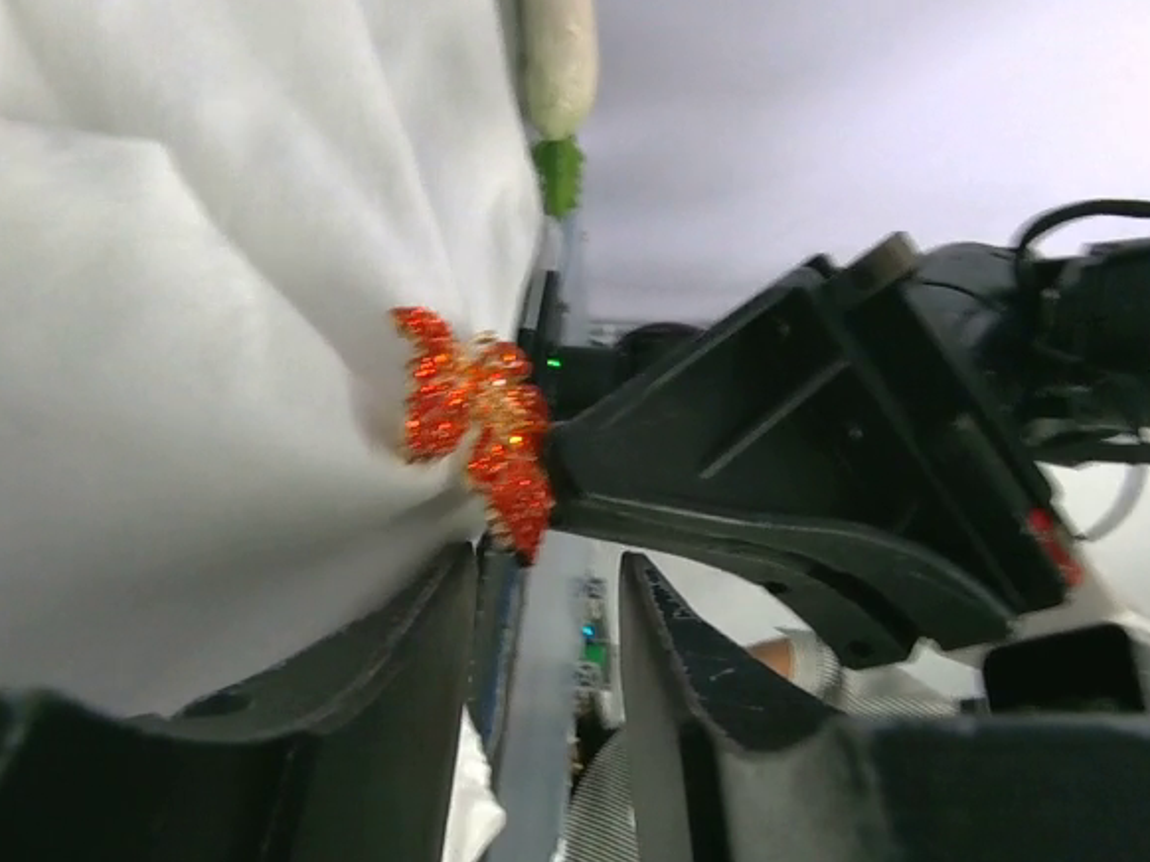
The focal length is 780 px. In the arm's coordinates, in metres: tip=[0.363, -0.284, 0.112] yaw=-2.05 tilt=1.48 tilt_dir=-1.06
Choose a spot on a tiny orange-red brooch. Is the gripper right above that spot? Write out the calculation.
Tiny orange-red brooch: at (471, 388)
Spot straight below the gripper: (107, 557)
Error right in the picture ≈ -0.025 m, ignoring height (the point only appears right of the landing spot because of the viewpoint)
Error up in the picture ≈ 0.030 m
Picture right, in the arm's axes = (cos(yaw), sin(yaw)) = (cos(-2.05), sin(-2.05)) = (-0.461, -0.887)
Picture up, in the arm's axes = (-sin(yaw), cos(yaw)) = (0.887, -0.461)
Move = error right × picture right + error up × picture up = -0.025 × (-0.461, -0.887) + 0.030 × (0.887, -0.461) = (0.038, 0.008) m
New position = tip + move = (0.363, -0.284) + (0.038, 0.008) = (0.401, -0.276) m
Length of the move = √(0.038² + 0.008²) = 0.039 m
Lined up (within 0.02 m)? 0.039 ≥ 0.02, so no
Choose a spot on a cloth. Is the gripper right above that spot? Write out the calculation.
Cloth: at (204, 186)
Spot straight below the gripper: (107, 557)
Error right in the picture ≈ 0.017 m
Error up in the picture ≈ 0.092 m
Picture right, in the arm's axes = (cos(yaw), sin(yaw)) = (cos(-2.05), sin(-2.05)) = (-0.461, -0.887)
Picture up, in the arm's axes = (-sin(yaw), cos(yaw)) = (0.887, -0.461)
Move = error right × picture right + error up × picture up = 0.017 × (-0.461, -0.887) + 0.092 × (0.887, -0.461) = (0.074, -0.057) m
New position = tip + move = (0.363, -0.284) + (0.074, -0.057) = (0.437, -0.341) m
Length of the move = √(0.074² + (-0.057)²) = 0.093 m
Lined up (within 0.02 m)? 0.093 ≥ 0.02, so no
